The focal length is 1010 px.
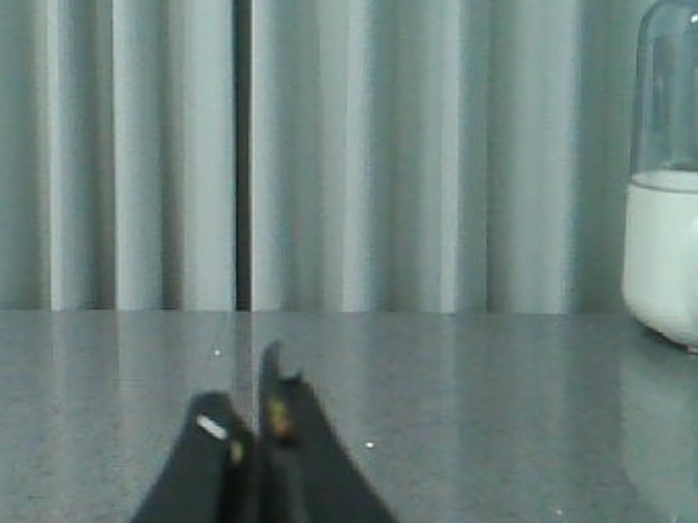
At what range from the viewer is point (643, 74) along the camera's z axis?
1126 mm

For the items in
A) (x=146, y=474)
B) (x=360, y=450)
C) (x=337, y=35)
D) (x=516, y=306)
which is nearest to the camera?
(x=146, y=474)

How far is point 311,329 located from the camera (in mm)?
1156

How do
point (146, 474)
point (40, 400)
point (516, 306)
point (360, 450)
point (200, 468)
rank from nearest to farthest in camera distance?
point (200, 468)
point (146, 474)
point (360, 450)
point (40, 400)
point (516, 306)

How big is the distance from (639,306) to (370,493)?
108.0 centimetres

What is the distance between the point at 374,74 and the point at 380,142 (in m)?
0.08

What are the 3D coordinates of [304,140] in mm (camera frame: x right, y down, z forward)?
(-54, -150, 1250)

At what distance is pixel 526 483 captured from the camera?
2.409 feet

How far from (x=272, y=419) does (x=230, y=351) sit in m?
0.95

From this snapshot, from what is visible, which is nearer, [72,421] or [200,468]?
[200,468]

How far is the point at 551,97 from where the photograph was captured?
1235 mm

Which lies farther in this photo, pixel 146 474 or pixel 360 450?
pixel 360 450

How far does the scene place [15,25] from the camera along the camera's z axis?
120.6 centimetres

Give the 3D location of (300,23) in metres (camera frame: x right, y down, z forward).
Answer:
(-0.058, -0.290, 1.219)

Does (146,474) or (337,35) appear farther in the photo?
(337,35)

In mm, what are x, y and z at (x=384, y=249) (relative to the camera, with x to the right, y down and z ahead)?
(44, -16, 1267)

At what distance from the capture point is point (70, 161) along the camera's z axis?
4.003ft

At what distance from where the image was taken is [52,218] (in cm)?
123.5

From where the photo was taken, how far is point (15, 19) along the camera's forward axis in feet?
3.95

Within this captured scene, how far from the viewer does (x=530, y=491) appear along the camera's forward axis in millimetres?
722

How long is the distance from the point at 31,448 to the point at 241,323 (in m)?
0.43

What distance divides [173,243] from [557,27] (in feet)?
1.76

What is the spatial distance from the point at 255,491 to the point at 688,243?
1.01 metres
